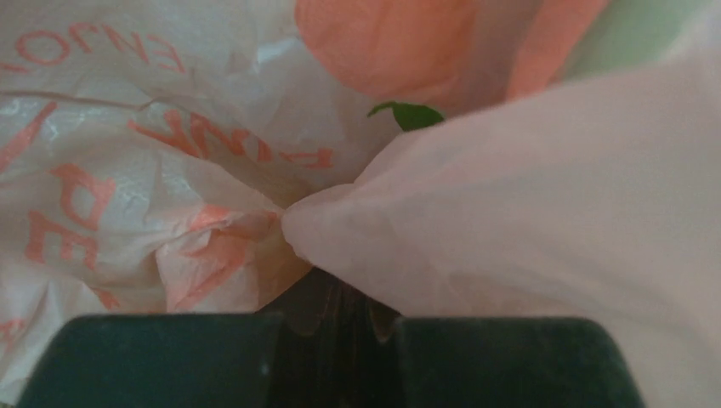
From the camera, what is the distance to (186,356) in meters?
0.031

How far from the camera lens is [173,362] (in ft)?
0.102

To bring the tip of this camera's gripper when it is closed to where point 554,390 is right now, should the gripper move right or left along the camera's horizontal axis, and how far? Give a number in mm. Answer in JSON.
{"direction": "right", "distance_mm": 19}

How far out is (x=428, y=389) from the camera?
3.0 centimetres

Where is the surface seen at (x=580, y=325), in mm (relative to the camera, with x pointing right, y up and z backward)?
(21, -11, -34)

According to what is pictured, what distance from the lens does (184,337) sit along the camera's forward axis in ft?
0.107

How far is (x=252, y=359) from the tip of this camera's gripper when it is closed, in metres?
0.118

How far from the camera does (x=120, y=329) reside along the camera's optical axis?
0.108 feet

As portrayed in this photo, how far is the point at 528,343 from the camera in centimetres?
3.2

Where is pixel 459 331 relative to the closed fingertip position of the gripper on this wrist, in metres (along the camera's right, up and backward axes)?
(0.012, 0.006, 0.116)

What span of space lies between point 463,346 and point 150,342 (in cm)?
2.8

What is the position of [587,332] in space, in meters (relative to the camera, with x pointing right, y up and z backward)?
(0.021, -0.011, -0.033)

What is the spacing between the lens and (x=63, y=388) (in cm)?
3.0

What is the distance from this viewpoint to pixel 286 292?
0.302ft

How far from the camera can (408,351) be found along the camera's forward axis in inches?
1.28

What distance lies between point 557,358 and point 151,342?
35mm

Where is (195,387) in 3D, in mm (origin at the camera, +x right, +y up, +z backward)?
(-13, -15, -30)
